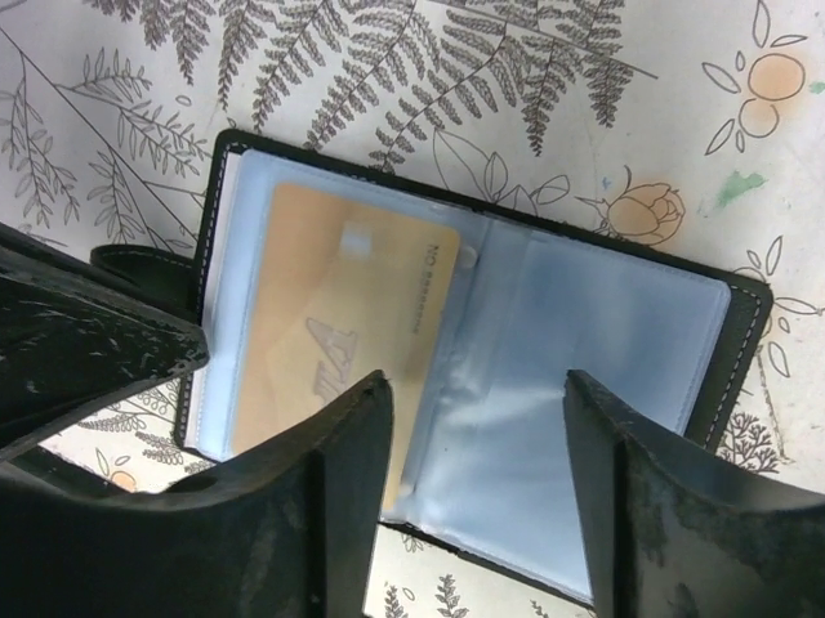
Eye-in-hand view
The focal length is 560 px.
Input: Swinging the camera left or right: which one points it more away from the flowery table cover located at (774,135)?
Output: left
Input: Suppose the flowery table cover located at (774,135) moved straight down the image without any sideways drift. Would it end up in the right half of the frame?
Output: yes
